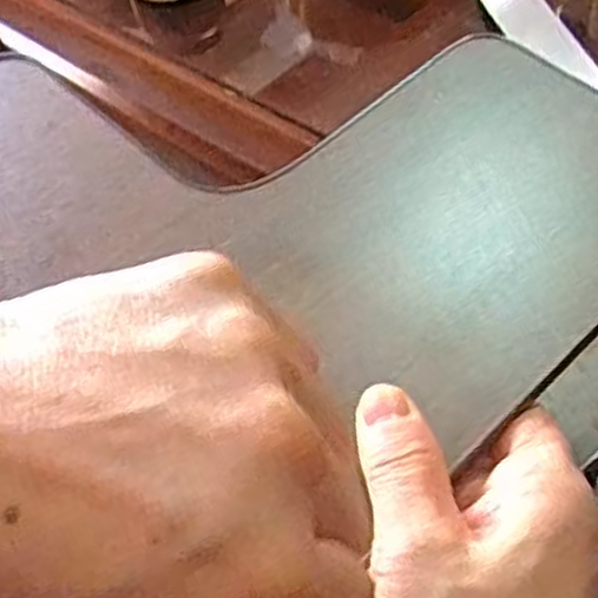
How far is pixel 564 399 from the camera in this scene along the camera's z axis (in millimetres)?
423

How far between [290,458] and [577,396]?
0.294 meters

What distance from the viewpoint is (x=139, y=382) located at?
0.168 metres

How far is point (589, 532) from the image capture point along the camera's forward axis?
232 mm

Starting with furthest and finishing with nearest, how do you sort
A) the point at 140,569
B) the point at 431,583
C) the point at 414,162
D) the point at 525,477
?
the point at 414,162 > the point at 525,477 > the point at 431,583 > the point at 140,569

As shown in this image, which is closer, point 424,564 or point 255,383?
point 255,383

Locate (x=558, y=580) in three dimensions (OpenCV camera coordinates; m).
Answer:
(0.064, 0.070, 0.218)

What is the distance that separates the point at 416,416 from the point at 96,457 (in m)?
0.125

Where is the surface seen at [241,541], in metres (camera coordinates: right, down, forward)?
(-0.010, 0.042, 0.154)

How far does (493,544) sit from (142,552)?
10.7cm

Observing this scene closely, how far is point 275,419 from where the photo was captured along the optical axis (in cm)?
16.5

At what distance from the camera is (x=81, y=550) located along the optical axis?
155 millimetres

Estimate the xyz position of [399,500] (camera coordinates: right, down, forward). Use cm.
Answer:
(2.7, 5.4, 23.5)

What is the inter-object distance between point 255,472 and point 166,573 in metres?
0.022

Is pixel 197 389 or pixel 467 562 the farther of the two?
pixel 467 562

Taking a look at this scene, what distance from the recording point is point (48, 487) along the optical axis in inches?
6.18

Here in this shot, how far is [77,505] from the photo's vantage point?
6.14 inches

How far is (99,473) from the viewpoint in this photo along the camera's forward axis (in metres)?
0.157

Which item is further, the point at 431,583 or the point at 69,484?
the point at 431,583

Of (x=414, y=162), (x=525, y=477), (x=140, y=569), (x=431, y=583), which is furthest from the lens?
(x=414, y=162)

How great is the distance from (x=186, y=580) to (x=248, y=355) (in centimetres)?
4.3

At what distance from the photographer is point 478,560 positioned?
0.220 metres
